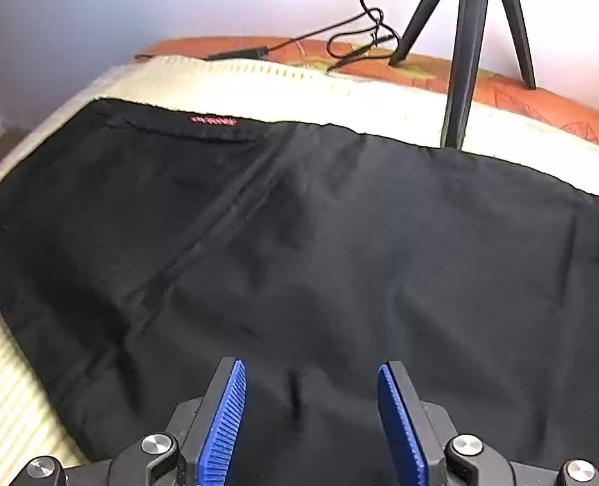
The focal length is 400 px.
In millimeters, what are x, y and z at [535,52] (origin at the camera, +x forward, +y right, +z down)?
(294, 218, -184)

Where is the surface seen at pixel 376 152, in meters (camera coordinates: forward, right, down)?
(0.238, 0.047, -0.056)

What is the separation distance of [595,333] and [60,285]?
0.289m

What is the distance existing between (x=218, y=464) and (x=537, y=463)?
0.124 meters

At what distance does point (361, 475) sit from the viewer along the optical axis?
12.7 cm

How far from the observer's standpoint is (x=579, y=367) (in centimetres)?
13.9

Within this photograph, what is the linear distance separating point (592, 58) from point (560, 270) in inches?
9.63

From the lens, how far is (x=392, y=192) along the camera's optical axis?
8.47 inches

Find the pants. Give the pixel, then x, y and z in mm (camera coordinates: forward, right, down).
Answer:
(336,274), at (186, 17, 14)

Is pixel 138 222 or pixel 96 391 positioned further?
pixel 138 222

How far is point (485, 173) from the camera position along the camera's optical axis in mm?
220

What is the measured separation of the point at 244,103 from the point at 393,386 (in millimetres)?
266

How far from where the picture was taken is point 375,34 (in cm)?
36.3

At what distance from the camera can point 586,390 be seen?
13.2 cm

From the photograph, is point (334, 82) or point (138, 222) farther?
point (334, 82)

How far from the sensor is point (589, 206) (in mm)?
198

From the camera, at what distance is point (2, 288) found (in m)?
0.209

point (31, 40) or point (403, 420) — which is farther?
point (31, 40)
